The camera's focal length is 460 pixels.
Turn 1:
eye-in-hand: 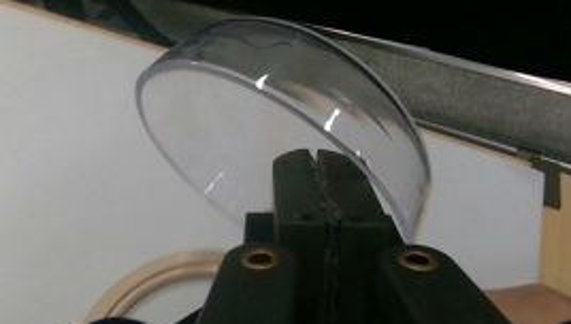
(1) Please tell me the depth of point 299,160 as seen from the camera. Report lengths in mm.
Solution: about 123 mm
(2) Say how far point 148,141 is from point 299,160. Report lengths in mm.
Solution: about 220 mm
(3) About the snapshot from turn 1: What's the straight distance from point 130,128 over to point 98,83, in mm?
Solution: about 56 mm
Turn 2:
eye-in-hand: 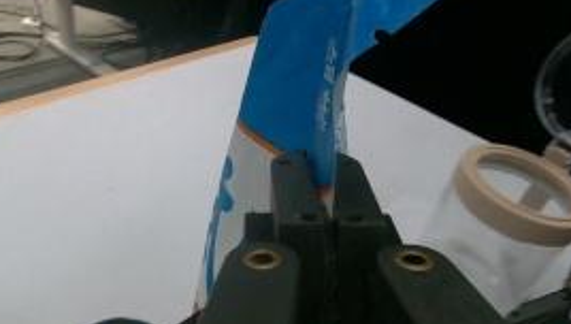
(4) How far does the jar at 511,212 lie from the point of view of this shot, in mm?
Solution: about 252 mm
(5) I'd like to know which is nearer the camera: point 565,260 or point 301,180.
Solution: point 301,180
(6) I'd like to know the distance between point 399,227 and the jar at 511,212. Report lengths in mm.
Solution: about 123 mm
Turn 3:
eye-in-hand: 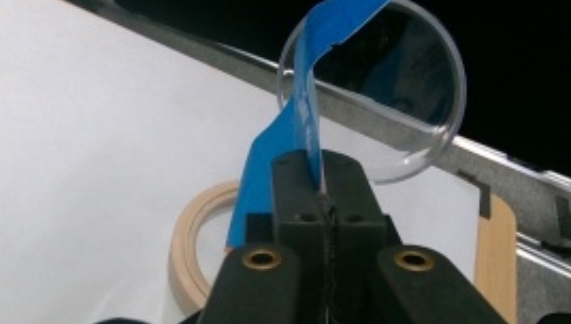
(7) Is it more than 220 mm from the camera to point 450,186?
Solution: yes
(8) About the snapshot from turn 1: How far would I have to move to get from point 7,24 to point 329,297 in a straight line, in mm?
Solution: about 420 mm
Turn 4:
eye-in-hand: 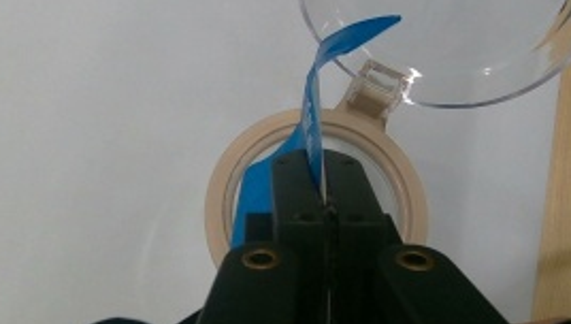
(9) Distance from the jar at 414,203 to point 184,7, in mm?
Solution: about 196 mm
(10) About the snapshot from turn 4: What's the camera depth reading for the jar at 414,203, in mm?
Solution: about 168 mm
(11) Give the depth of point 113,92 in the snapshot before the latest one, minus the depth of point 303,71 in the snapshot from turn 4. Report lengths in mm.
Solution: 93 mm
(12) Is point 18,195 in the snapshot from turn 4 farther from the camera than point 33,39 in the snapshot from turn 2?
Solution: no
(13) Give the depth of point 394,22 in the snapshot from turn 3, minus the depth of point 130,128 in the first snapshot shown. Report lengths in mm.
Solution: -134 mm
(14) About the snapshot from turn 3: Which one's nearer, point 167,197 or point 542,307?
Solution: point 167,197
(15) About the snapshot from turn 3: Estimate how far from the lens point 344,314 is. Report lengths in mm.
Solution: about 86 mm
